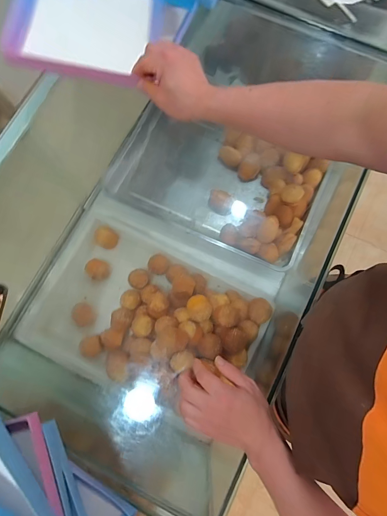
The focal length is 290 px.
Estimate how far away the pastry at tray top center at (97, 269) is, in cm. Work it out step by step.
Edge pixels: (84, 269), (110, 269)
Actual span ≈ 7.2 cm
Apparent span = 110 - 84 = 26 px
Distance = focal length × actual span / apparent span = 290 × 7.2 / 26 = 80.3 cm
